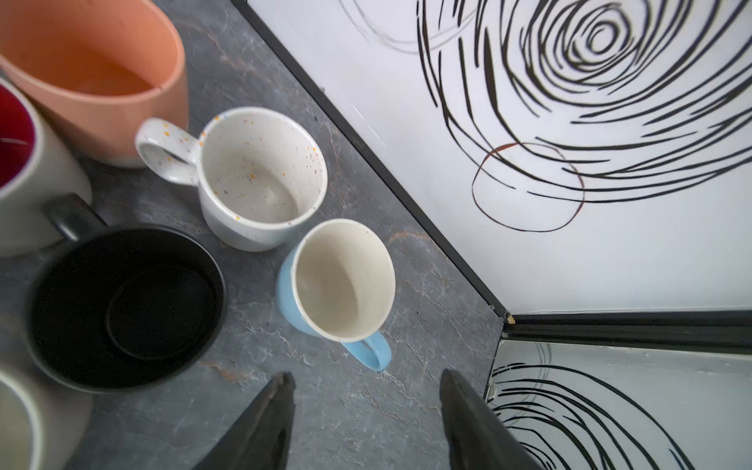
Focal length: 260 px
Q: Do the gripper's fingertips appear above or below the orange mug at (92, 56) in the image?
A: Below.
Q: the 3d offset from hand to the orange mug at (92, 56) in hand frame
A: Left 0.203 m, then up 0.110 m, then forward 0.172 m.
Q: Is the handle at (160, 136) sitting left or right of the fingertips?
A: Left.
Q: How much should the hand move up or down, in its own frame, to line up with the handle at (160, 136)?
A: Up 0.064 m.
